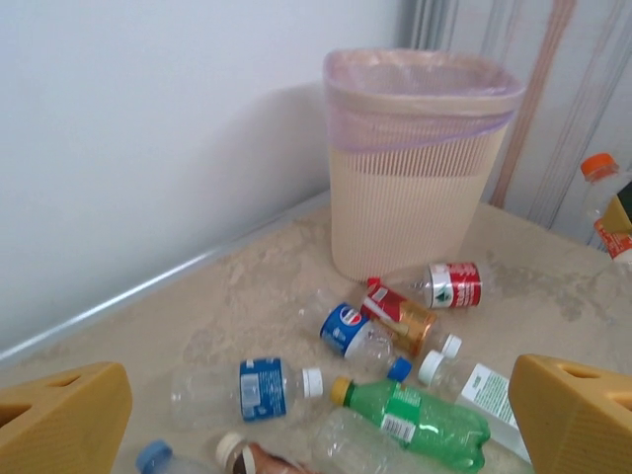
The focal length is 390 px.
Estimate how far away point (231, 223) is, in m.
0.783
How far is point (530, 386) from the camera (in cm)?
8.4
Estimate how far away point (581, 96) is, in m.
0.676
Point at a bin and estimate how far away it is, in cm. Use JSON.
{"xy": [418, 118], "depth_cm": 42.3}
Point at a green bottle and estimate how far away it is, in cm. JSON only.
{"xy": [431, 427], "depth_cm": 37.3}
